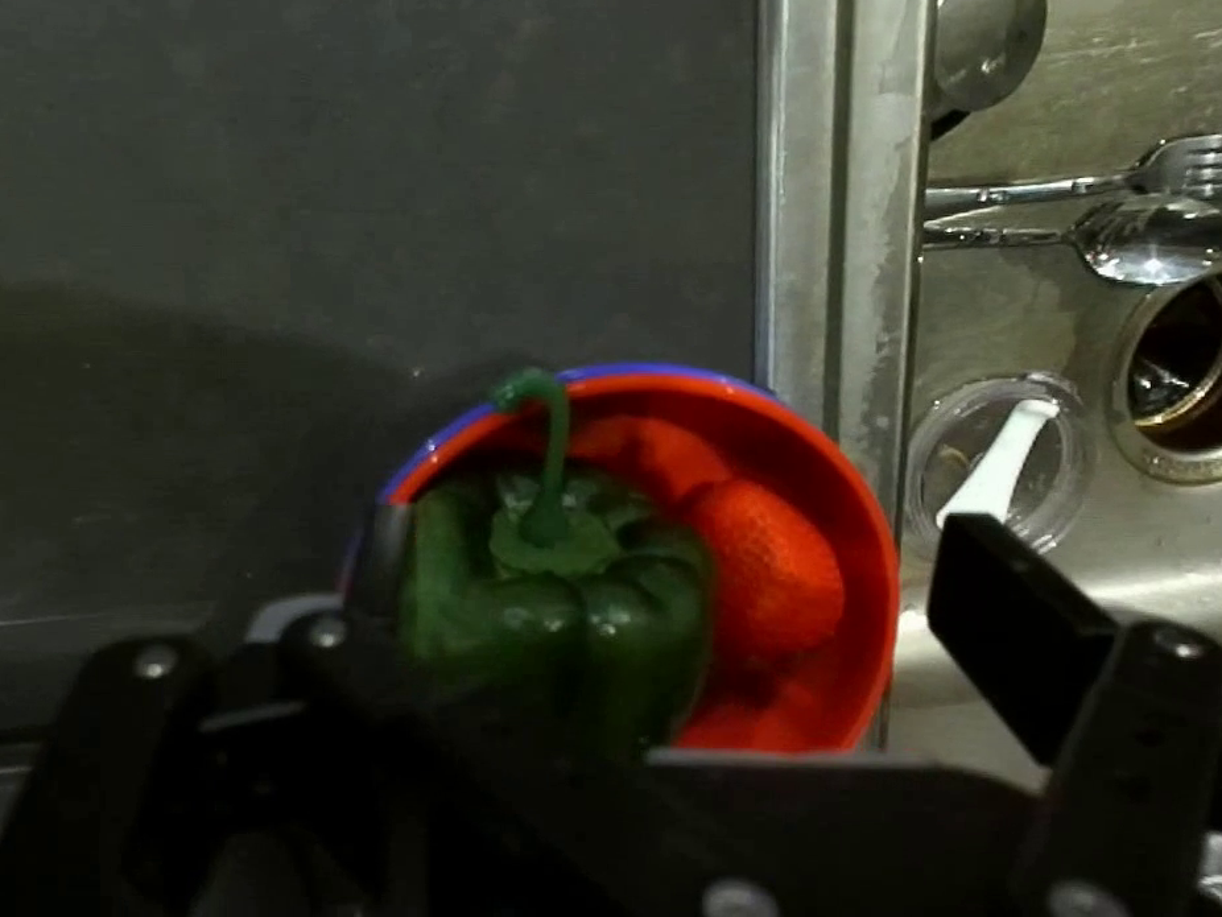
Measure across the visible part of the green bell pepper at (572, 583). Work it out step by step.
Actual span ≈ 7.0 cm
Edges: (435, 486), (701, 675)
Span in the image = √((701 - 435)² + (675 - 486)²) = 326 px
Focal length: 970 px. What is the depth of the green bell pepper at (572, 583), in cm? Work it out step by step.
Distance = focal length · actual span / span in the image = 970 · 7.0 / 326 = 20.8 cm
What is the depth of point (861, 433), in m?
0.275
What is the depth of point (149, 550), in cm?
26.8
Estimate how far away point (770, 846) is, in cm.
8.4
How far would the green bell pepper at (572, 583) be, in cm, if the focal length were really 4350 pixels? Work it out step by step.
Distance = focal length · actual span / span in the image = 4350 · 7.0 / 326 = 93.4 cm
